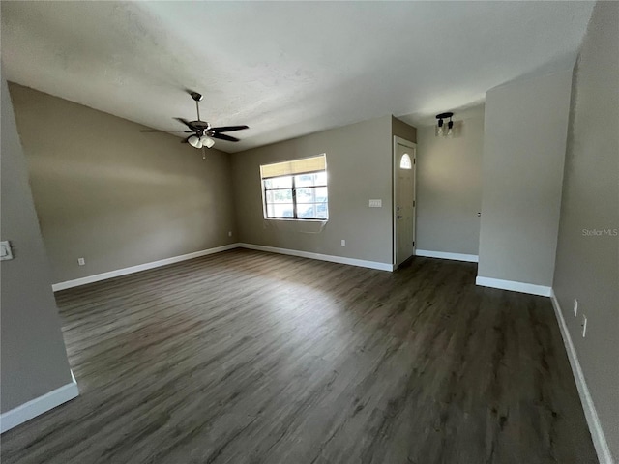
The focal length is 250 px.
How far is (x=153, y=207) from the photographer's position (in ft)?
17.9

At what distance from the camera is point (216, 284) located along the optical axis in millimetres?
4227

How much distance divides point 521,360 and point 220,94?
178 inches

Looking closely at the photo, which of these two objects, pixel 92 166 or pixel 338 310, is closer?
pixel 338 310

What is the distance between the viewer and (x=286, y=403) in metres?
1.74

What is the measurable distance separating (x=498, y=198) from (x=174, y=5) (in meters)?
4.06

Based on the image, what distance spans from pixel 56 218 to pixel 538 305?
713cm

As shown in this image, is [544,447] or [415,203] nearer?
[544,447]

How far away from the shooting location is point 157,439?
1523mm

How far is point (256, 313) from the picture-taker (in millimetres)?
3107

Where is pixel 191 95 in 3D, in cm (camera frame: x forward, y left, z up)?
(365, 169, 197)

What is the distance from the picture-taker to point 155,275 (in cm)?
496

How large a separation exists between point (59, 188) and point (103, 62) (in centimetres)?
246

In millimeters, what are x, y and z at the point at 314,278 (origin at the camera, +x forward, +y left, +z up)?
(4281, -90, -790)

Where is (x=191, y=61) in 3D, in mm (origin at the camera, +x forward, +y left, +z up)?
(2910, 1357, 1955)

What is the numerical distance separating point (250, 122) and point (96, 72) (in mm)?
2156

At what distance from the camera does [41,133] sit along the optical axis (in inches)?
161

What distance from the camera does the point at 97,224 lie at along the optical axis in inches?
186

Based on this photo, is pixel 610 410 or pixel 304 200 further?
pixel 304 200

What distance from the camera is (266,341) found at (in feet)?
8.19

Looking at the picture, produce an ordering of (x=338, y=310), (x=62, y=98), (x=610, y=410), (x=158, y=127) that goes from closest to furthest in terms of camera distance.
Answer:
(x=610, y=410) < (x=338, y=310) < (x=62, y=98) < (x=158, y=127)

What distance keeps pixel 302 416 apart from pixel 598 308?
1913 millimetres

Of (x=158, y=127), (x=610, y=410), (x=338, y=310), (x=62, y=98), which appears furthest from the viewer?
(x=158, y=127)
